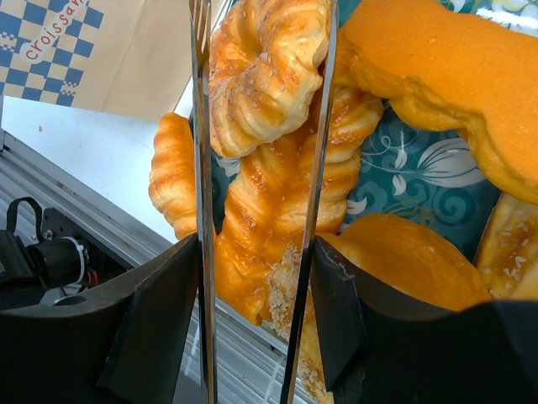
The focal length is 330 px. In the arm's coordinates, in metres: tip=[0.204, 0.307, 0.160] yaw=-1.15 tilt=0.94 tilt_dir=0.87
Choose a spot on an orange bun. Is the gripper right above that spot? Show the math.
Orange bun: pixel (445, 67)
Going straight down, the gripper lands at: (337, 220)
Offset right in the image ~ 0.071 m
Offset up in the image ~ 0.084 m
Image right, in the arm's axes = (cos(yaw), sin(yaw)) = (cos(-1.15), sin(-1.15)) = (0.408, -0.913)
Image up, in the arm's axes = (-sin(yaw), cos(yaw)) = (0.913, 0.408)
Move = offset right * image right + offset up * image up = 0.071 * (0.408, -0.913) + 0.084 * (0.913, 0.408) = (0.106, -0.031) m
Target = tip + move = (0.204, 0.307) + (0.106, -0.031) = (0.310, 0.276) m
Distance to move = sqrt(0.106**2 + (-0.031)**2) = 0.110 m
Lined up (within 0.02 m)? 0.110 >= 0.02, so no
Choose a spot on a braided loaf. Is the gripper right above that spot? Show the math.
Braided loaf: pixel (269, 210)
Going straight down, the gripper lands at: (337, 220)
Offset right in the image ~ -0.053 m
Offset up in the image ~ 0.005 m
Image right, in the arm's axes = (cos(yaw), sin(yaw)) = (cos(-1.15), sin(-1.15)) = (0.408, -0.913)
Image up, in the arm's axes = (-sin(yaw), cos(yaw)) = (0.913, 0.408)
Move = offset right * image right + offset up * image up = -0.053 * (0.408, -0.913) + 0.005 * (0.913, 0.408) = (-0.017, 0.050) m
Target = tip + move = (0.204, 0.307) + (-0.017, 0.050) = (0.187, 0.357) m
Distance to move = sqrt((-0.017)**2 + 0.050**2) = 0.053 m
Lined up (within 0.02 m)? 0.053 >= 0.02, so no
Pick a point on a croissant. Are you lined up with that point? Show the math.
Croissant: pixel (172, 168)
Going straight down, the gripper lands at: (337, 220)
Offset right in the image ~ -0.127 m
Offset up in the image ~ 0.038 m
Image right, in the arm's axes = (cos(yaw), sin(yaw)) = (cos(-1.15), sin(-1.15)) = (0.408, -0.913)
Image up, in the arm's axes = (-sin(yaw), cos(yaw)) = (0.913, 0.408)
Move = offset right * image right + offset up * image up = -0.127 * (0.408, -0.913) + 0.038 * (0.913, 0.408) = (-0.017, 0.131) m
Target = tip + move = (0.204, 0.307) + (-0.017, 0.131) = (0.187, 0.438) m
Distance to move = sqrt((-0.017)**2 + 0.131**2) = 0.132 m
Lined up (within 0.02 m)? 0.132 >= 0.02, so no
